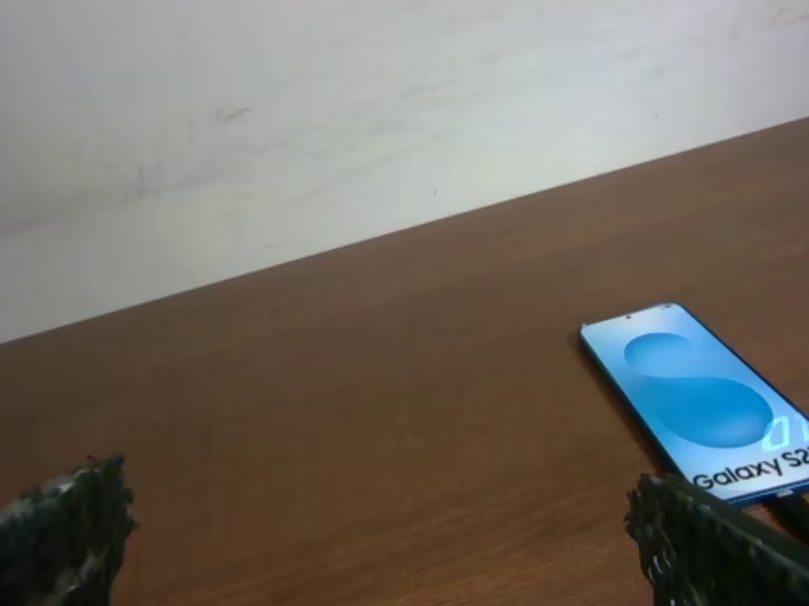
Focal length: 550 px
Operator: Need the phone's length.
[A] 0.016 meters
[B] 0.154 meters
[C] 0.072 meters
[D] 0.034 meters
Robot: B
